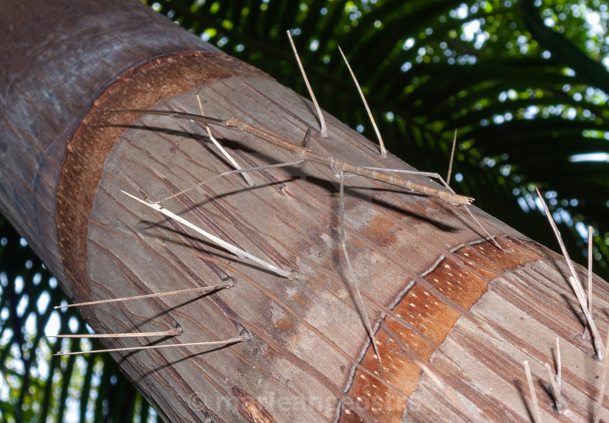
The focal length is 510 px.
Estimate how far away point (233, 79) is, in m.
0.214
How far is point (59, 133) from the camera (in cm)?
20.4
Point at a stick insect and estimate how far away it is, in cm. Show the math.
Position in the image: (308, 157)
Edges: (110, 112), (499, 246)
Span in the image = sqrt((499 - 110)**2 + (246 - 112)**2) = 411 px
True span ~ 15.0 cm
Depth = focal length * true span / span in the image = 510 * 15.0 / 411 = 18.6 cm
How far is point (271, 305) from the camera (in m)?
0.160
